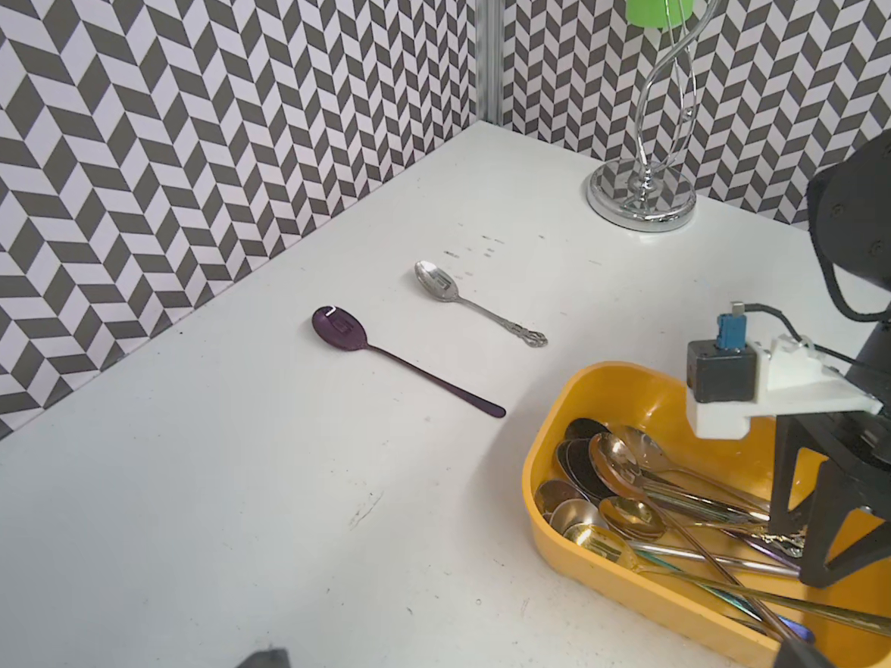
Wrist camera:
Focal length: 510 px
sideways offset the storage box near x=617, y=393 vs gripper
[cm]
Right: 10.2 cm.
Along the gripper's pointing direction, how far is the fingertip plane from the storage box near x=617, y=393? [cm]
31.0 cm.
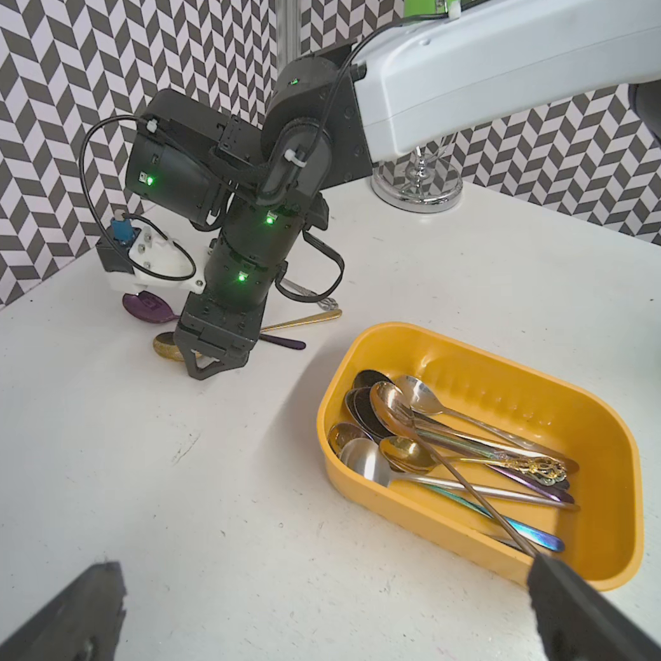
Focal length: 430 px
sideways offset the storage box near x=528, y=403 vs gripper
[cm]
Right: 21.6 cm.
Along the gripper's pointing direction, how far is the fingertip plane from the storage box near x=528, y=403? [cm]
26.1 cm.
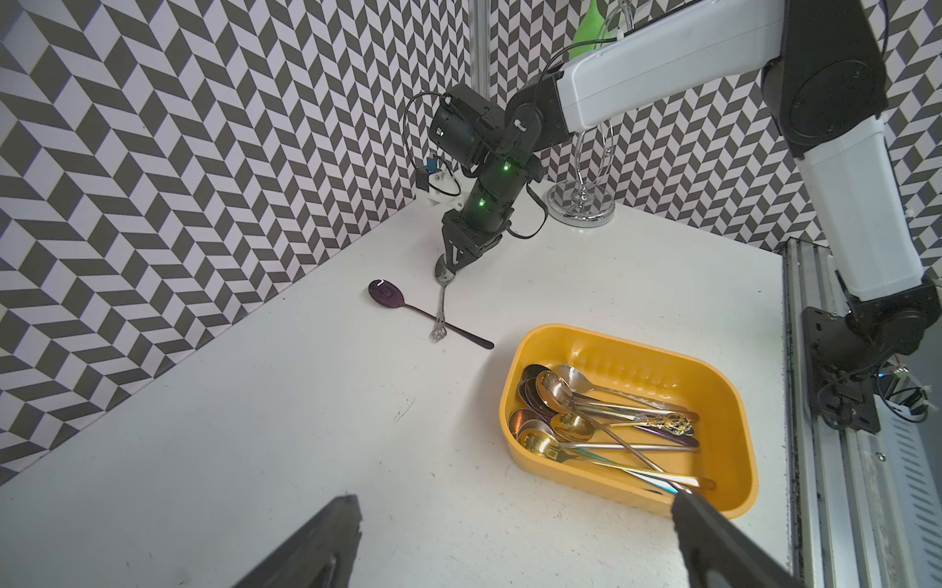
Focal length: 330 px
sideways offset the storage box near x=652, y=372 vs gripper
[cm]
Right: 19.8 cm.
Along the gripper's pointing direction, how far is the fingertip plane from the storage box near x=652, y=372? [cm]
27.0 cm.
